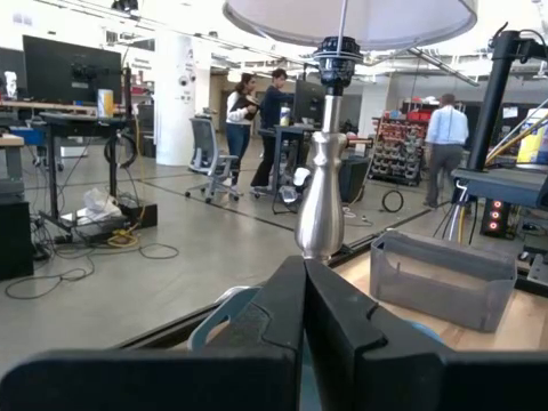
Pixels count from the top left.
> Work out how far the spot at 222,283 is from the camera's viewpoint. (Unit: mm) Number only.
2130
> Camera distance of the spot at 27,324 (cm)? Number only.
176.2
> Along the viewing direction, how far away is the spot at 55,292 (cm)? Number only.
204.5
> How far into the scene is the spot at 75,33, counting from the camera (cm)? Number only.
445.0
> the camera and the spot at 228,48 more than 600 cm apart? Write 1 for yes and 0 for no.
0
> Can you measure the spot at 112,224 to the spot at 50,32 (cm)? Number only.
298.7
